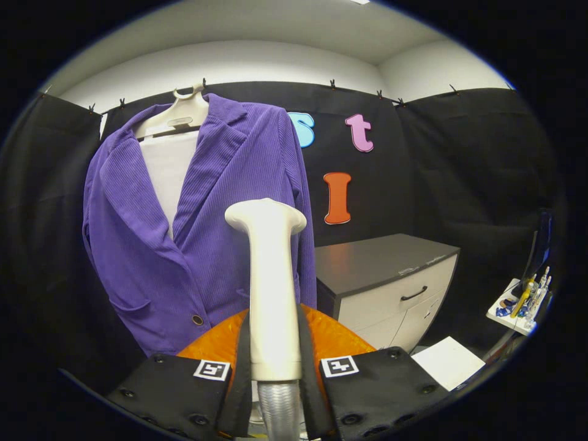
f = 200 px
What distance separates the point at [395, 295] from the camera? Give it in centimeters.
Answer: 44.4 cm.
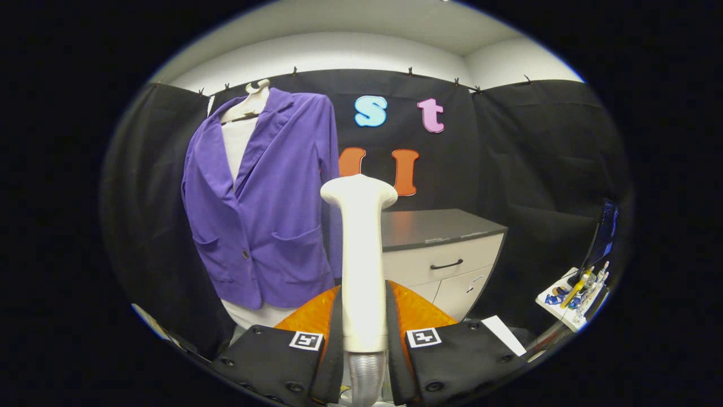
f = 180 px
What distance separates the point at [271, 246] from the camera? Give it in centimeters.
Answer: 37.8 cm.
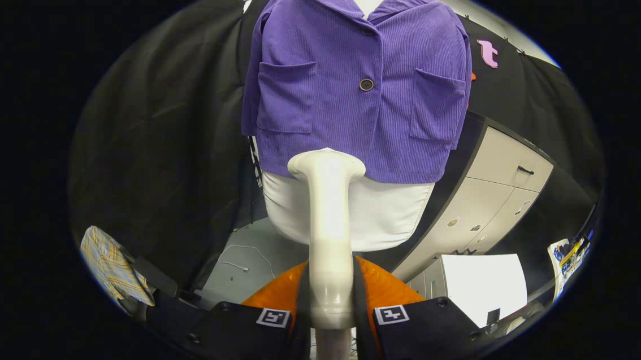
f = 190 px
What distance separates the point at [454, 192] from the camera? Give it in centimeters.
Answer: 38.0 cm.
